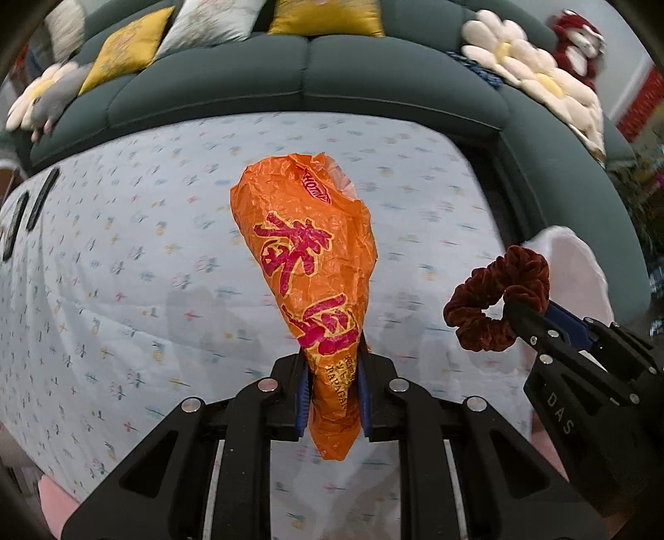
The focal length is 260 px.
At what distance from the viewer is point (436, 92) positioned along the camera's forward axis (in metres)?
0.58

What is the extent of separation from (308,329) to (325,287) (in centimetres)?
1.6

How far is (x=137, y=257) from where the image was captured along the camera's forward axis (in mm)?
220

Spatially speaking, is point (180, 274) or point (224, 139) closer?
point (180, 274)

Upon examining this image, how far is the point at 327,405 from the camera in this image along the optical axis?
0.290 ft

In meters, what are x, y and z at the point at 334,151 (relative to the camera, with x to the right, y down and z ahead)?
(0.002, -0.151, 0.302)

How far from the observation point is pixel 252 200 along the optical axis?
0.10 meters

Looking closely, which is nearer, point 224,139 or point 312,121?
point 224,139

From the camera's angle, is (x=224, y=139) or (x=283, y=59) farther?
(x=283, y=59)

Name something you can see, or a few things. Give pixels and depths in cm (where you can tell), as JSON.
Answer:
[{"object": "red plush toy", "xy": [582, 41]}, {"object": "orange plastic wrapper", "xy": [307, 265], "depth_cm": 9.4}, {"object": "flower-print tablecloth", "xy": [124, 258], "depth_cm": 21.7}, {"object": "dark green sofa", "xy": [316, 87], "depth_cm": 58.1}]

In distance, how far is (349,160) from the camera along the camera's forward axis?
11.67 inches

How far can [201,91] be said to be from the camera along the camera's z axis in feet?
1.77

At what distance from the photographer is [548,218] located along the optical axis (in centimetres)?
49.3

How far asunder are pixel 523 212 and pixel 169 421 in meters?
0.89

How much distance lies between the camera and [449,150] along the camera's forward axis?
33.3 centimetres

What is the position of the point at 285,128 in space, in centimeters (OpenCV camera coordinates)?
(-6.6, -19.9, 31.6)

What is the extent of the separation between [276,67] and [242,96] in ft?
0.42

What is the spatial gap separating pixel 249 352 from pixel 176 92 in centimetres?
79.3
